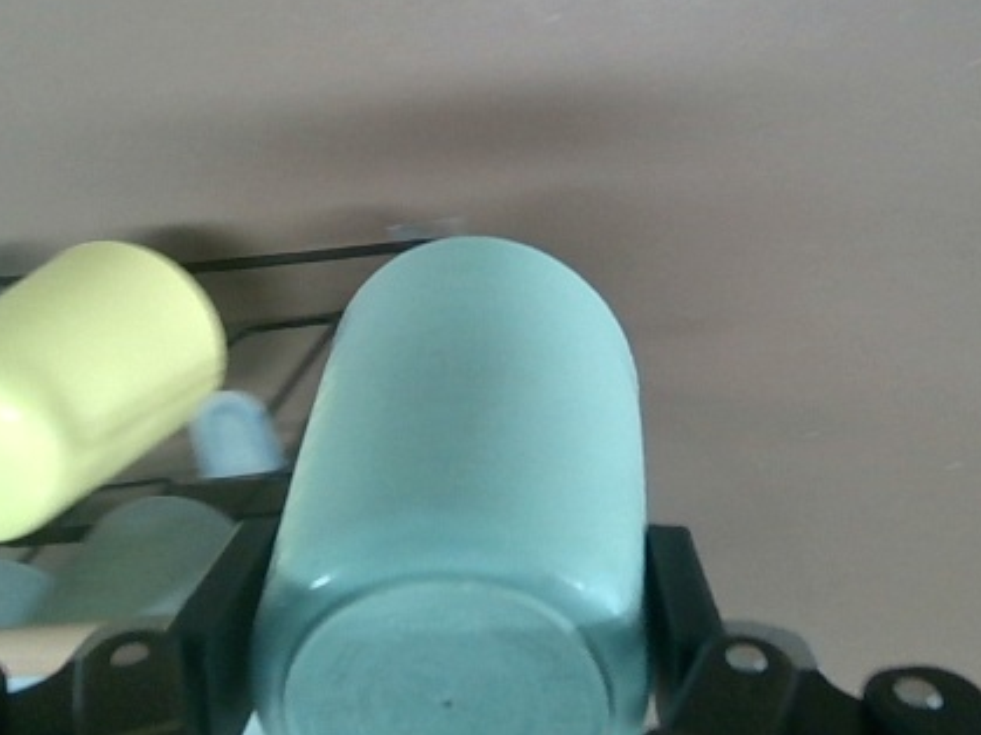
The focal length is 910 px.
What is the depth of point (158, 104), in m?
0.38
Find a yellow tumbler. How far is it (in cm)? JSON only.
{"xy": [99, 352], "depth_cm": 28.2}
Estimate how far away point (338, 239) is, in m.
0.39
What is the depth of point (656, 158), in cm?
37.9
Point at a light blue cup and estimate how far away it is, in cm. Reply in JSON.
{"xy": [448, 630], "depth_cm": 11.8}
